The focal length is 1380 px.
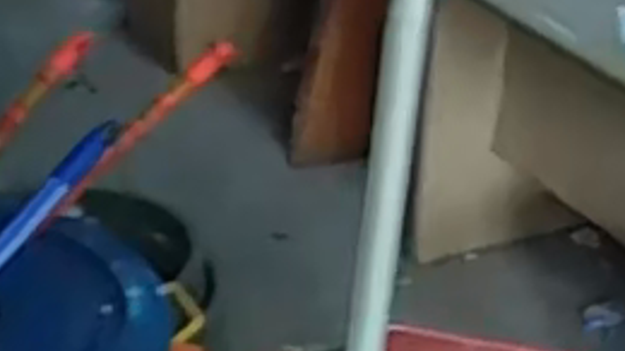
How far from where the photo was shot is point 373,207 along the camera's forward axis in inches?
46.46

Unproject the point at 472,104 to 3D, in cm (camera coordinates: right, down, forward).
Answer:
(31.2, -13.9, 268.3)

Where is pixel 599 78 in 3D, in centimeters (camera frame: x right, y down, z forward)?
(52.1, -17.7, 248.3)

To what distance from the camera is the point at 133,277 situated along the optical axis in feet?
4.975

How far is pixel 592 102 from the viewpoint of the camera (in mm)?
2515

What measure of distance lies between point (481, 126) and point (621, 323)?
475 millimetres

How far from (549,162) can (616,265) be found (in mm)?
308

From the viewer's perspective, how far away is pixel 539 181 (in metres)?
2.723

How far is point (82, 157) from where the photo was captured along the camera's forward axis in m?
1.288

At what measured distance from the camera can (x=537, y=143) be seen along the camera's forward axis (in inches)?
104.32

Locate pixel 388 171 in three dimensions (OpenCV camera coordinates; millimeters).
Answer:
(64, -3, 1162)

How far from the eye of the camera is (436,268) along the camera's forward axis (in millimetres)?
2817

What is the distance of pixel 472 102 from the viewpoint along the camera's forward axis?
2.678 metres

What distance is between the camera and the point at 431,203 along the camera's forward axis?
278.9 cm
